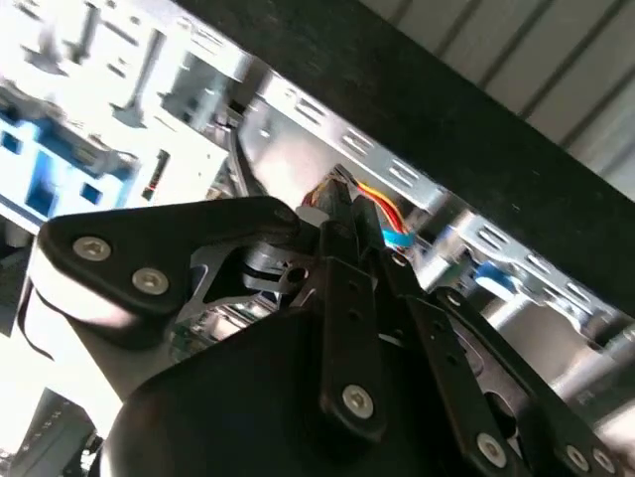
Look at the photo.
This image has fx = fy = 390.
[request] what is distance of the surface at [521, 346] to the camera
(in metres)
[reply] 0.262
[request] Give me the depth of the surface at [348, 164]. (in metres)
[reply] 0.335
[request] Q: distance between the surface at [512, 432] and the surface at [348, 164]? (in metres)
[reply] 0.267
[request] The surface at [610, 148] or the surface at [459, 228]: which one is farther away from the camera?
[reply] surface at [610, 148]
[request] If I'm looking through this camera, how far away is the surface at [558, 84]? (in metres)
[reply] 0.281
